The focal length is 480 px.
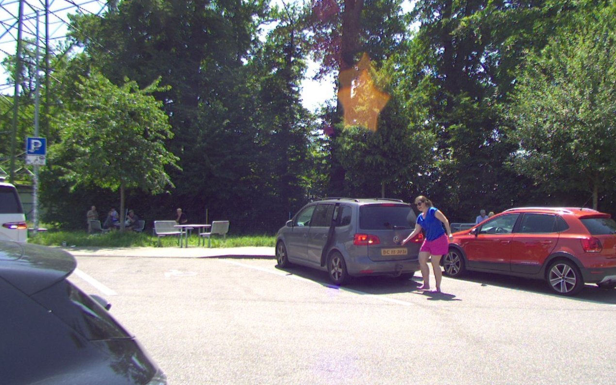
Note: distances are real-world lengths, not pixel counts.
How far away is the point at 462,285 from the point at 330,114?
2064 centimetres

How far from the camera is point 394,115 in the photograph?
17585 mm

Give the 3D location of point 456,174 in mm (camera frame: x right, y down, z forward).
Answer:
(7658, -889, 24602)

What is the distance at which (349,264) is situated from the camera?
882 centimetres

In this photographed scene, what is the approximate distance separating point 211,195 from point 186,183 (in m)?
4.93

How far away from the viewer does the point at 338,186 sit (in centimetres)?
2960

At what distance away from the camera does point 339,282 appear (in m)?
9.07

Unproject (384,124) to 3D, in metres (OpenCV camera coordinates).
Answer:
(2.95, -2.52, 18.62)

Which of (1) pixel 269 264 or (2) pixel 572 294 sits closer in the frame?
(2) pixel 572 294

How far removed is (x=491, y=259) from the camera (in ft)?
30.6

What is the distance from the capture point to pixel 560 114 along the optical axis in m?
16.5

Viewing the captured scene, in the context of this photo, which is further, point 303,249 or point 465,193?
point 465,193

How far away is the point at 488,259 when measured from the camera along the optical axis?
30.8 feet

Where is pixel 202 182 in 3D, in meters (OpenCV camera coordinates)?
(-5.76, -0.54, 26.51)

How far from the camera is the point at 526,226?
906 cm

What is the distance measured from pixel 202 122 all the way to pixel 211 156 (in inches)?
80.2

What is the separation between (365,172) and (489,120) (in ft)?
47.8

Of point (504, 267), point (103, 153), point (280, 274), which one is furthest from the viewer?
point (103, 153)

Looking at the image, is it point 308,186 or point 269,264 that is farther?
point 308,186

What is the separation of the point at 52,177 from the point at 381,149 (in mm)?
22499

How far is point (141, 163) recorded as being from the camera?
17940mm

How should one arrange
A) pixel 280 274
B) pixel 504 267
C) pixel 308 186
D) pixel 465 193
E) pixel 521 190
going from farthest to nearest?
pixel 308 186, pixel 465 193, pixel 521 190, pixel 280 274, pixel 504 267

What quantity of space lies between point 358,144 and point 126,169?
867 cm
